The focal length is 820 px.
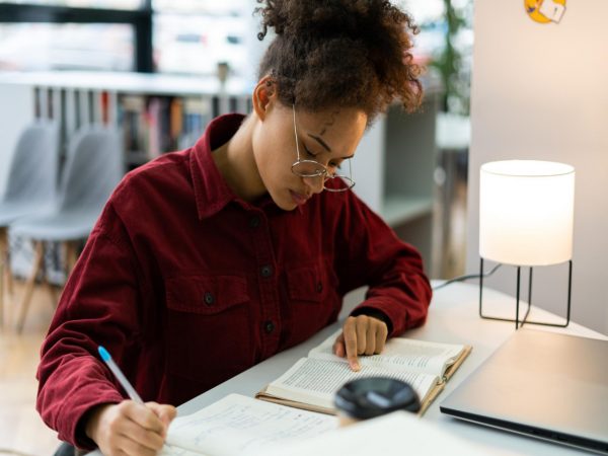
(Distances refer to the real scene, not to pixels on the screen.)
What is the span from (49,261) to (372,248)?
3.00 m

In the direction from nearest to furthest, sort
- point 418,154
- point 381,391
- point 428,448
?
point 428,448 < point 381,391 < point 418,154

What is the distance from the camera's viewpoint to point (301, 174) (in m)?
1.36

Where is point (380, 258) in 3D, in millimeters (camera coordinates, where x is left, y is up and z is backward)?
(-162, -65, -1744)

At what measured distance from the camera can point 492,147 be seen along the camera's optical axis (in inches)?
77.6

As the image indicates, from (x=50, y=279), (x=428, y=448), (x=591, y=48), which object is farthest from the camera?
(x=50, y=279)

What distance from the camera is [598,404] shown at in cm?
116

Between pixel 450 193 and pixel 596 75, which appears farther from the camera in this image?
pixel 450 193

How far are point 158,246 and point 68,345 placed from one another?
245 mm

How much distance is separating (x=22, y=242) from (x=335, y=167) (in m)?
3.36

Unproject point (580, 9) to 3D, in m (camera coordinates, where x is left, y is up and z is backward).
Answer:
(-0.60, 0.47, -1.79)

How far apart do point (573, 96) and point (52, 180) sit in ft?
9.71

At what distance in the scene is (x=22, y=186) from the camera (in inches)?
164

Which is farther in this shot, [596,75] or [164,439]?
[596,75]

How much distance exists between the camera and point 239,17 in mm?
5004

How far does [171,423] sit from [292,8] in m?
0.68

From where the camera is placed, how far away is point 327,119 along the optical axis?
1312 mm

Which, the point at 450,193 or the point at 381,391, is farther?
the point at 450,193

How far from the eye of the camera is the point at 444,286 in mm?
1955

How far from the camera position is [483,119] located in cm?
197

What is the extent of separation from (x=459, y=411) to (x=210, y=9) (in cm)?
428

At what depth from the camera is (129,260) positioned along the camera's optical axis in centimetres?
135

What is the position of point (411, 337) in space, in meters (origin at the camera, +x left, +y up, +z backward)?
(-0.21, -0.21, -1.57)
